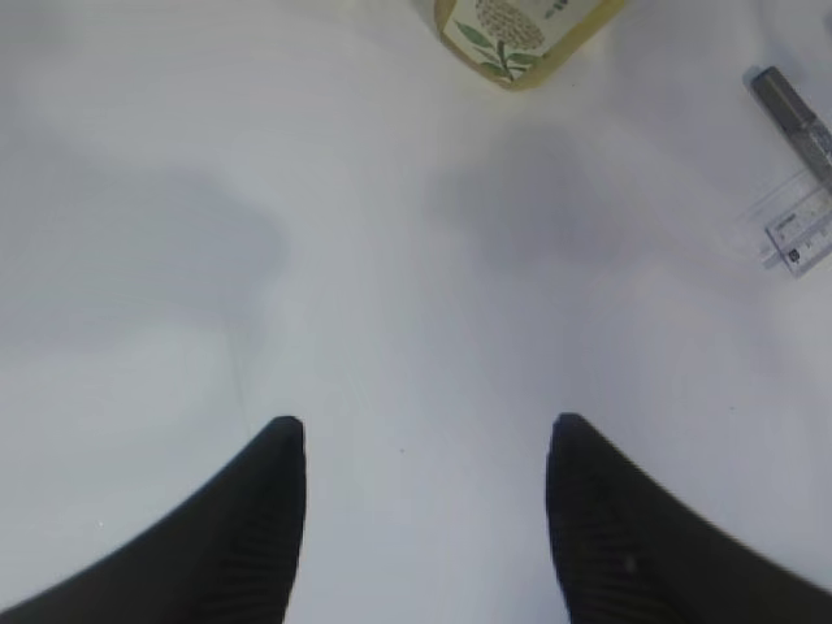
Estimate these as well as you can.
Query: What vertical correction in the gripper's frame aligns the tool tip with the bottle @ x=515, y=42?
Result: Up 7.3 centimetres.
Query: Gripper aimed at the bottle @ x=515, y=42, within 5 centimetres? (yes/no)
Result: No.
